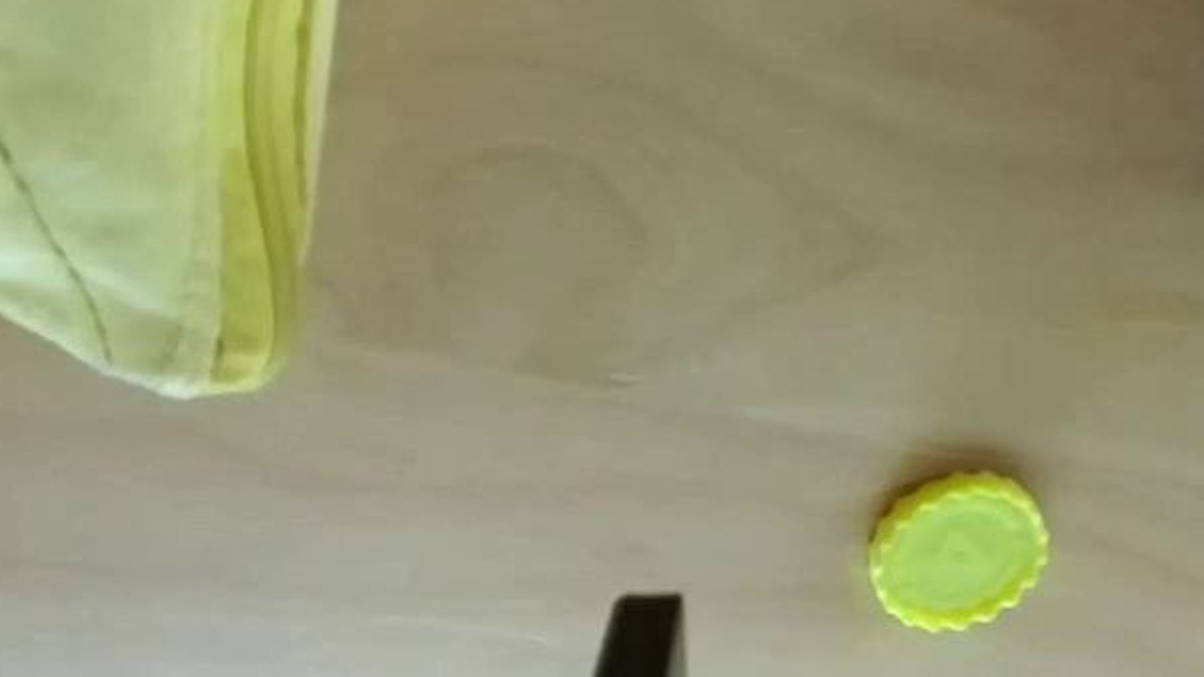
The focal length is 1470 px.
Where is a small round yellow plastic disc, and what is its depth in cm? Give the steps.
Location: (958, 549)
Edges: (875, 593), (1038, 512)
Span in pixels = √((1038 - 875)² + (593 - 512)²) = 182 px
Physical span ≈ 3.2 cm
Distance from the camera = focal length × physical span / span in pixels = 1470 × 3.2 / 182 = 25.8 cm
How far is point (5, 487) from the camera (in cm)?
21.0
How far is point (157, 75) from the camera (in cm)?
14.0
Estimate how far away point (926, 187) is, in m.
0.217
